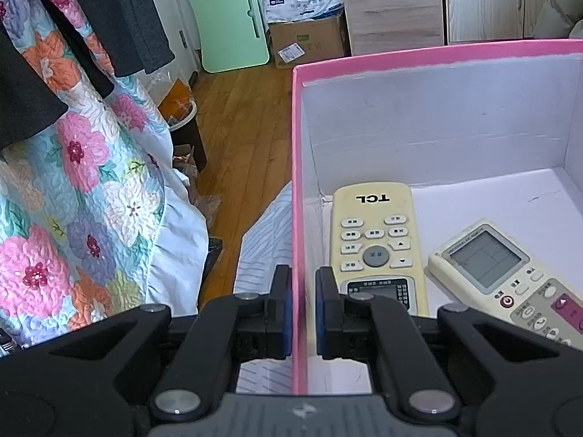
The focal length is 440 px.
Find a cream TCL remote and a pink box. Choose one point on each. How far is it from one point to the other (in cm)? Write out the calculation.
Cream TCL remote: at (375, 234), depth: about 26.7 cm
Pink box: at (539, 137), depth: about 28.3 cm
Gap in the image plane: about 14.3 cm
Depth gap = 28.3 - 26.7 = 1.6 cm
Total distance = sqrt(gap in the image plane^2 + depth gap^2) = sqrt(14.3^2 + 1.6^2) = 14.4 cm
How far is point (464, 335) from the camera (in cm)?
7.6
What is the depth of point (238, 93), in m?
2.103
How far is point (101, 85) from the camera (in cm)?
88.3
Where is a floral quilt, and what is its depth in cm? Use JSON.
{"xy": [39, 273], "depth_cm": 58.2}
